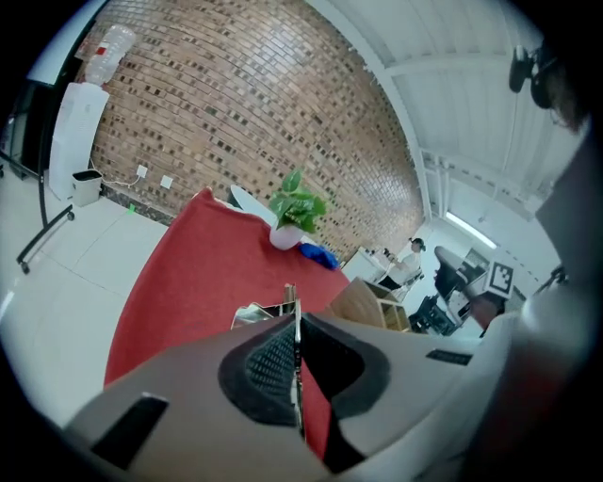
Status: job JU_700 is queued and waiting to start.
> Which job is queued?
The queued job is JU_700.
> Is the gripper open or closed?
The gripper looks closed, or nearly so.
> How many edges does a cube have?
A cube has 12 edges.
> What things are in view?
A potted plant, a red-covered table, a blue item, a wooden box, a water dispenser, a brick wall, a person and a gripper are in view.
> what depth is the wooden compartment box at 366,304 at
Measure in centimetres. Answer in JSON.
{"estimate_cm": 20.4}
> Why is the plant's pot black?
It isn't; the pot is whitish.
